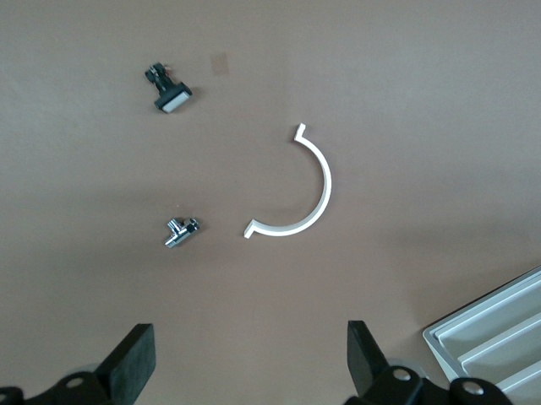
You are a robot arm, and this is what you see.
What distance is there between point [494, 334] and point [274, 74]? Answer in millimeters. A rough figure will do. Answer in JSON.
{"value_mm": 562}
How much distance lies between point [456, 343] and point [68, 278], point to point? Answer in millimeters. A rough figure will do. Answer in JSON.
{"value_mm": 669}
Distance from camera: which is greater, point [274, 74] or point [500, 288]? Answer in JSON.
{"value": "point [500, 288]"}
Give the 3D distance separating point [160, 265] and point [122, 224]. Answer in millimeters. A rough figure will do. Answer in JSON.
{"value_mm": 89}
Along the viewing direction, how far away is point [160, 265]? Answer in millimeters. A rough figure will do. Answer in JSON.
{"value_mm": 540}
